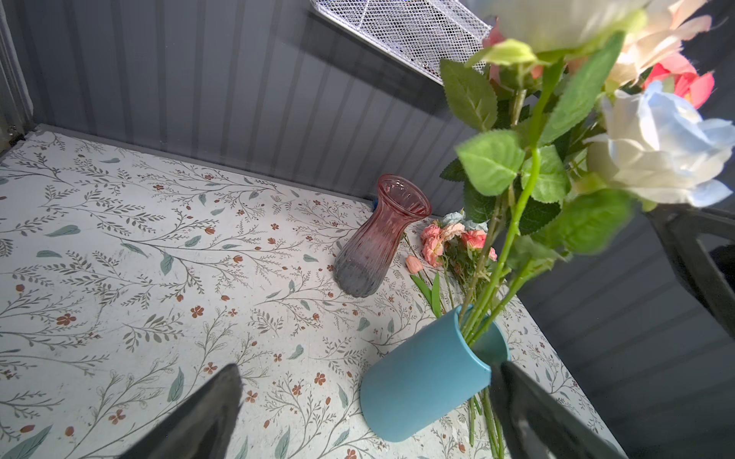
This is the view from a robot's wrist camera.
[request] Give the distance from the end effector fingertips to the blue vase.
[reply] 0.222 meters.
